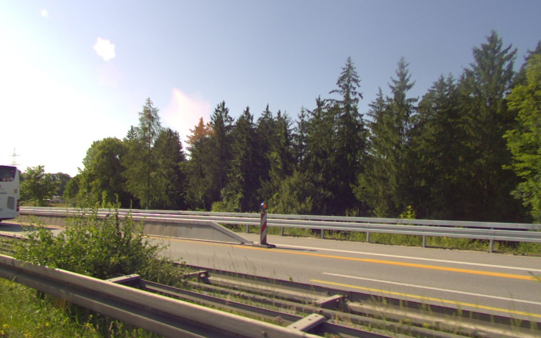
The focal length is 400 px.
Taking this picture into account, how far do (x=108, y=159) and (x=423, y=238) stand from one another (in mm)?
69112

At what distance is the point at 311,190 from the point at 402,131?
10763mm

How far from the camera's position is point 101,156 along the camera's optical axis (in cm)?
7565

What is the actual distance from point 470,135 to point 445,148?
2.51 meters

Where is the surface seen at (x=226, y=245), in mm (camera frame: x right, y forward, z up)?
(-1564, 14136, -2644)

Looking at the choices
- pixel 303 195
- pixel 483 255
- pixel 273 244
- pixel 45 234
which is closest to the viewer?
pixel 483 255

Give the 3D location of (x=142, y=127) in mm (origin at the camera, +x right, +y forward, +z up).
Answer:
(-10305, 31908, 3294)

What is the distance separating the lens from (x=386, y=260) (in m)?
11.1

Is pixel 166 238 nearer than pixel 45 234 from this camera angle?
Yes

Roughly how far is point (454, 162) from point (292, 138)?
62.0 feet

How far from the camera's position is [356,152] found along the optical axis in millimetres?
45738

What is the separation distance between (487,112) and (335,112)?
48.7 feet

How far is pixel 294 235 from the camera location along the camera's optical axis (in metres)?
18.0

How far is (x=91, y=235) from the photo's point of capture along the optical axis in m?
17.8

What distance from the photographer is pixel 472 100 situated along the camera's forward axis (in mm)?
41164

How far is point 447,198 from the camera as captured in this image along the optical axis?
1563 inches

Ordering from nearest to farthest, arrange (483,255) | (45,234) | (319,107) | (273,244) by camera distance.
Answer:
1. (483,255)
2. (273,244)
3. (45,234)
4. (319,107)

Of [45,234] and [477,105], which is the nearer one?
[45,234]

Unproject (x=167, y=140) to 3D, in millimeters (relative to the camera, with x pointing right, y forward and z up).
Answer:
(-8652, 33351, 2340)

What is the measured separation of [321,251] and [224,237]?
3.85 metres

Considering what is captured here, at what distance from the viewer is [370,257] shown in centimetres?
1183

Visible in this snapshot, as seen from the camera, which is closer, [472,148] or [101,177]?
[472,148]

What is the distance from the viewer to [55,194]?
43.2 metres
